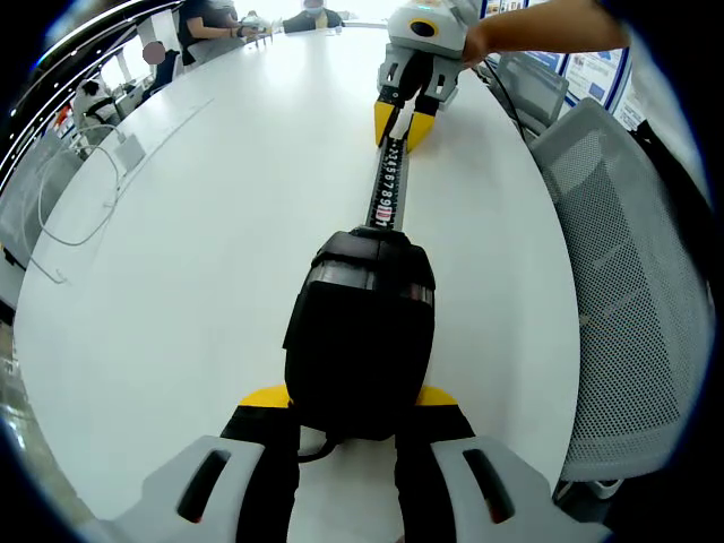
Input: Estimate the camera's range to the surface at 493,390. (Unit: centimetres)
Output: 13.5
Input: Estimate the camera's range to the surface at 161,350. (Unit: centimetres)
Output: 13.5
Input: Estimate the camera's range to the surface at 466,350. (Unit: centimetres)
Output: 14.4
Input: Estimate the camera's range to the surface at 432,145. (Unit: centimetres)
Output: 23.8
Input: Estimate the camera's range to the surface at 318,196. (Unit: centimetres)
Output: 19.8
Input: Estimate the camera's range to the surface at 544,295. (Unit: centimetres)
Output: 16.5
